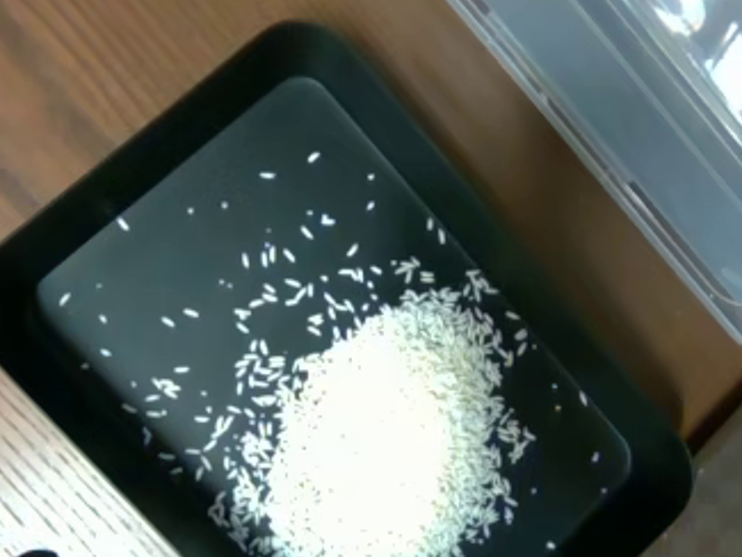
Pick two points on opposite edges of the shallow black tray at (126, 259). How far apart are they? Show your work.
Actual span ≈ 20.2 cm
Edges: (172, 542), (504, 228)
Span in pixels = √((504 − 172)² + (542 − 228)²) = 457 px
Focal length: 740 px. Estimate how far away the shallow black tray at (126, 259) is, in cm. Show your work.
Distance from the camera = focal length × actual span ÷ span in pixels = 740 × 20.2 ÷ 457 = 32.7 cm
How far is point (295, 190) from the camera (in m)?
0.336
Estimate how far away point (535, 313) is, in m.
0.352
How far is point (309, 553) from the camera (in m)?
0.334
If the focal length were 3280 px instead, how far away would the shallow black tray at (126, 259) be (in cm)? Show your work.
Distance from the camera = focal length × actual span ÷ span in pixels = 3280 × 20.2 ÷ 457 = 145.0 cm
